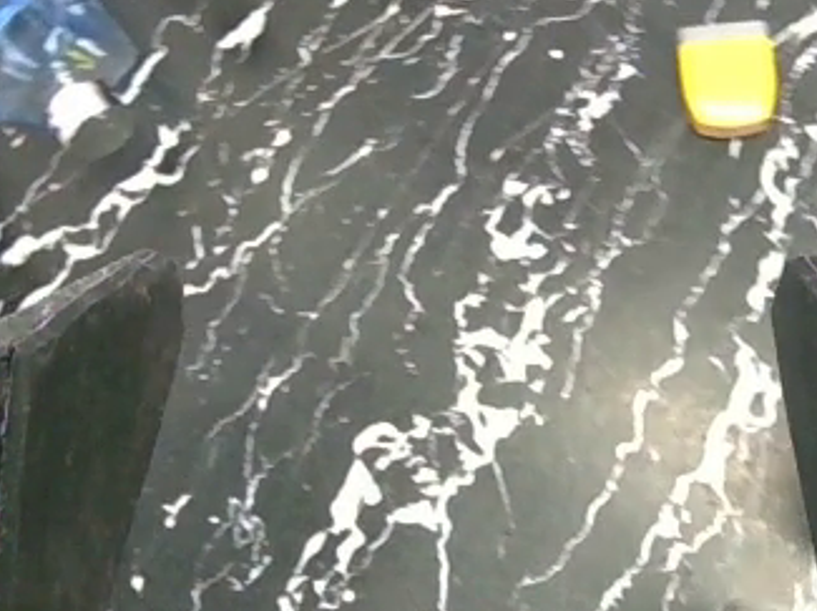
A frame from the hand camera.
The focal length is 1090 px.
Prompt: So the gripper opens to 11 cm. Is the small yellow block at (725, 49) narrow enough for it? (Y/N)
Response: Y

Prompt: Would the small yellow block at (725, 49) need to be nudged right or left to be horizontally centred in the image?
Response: left

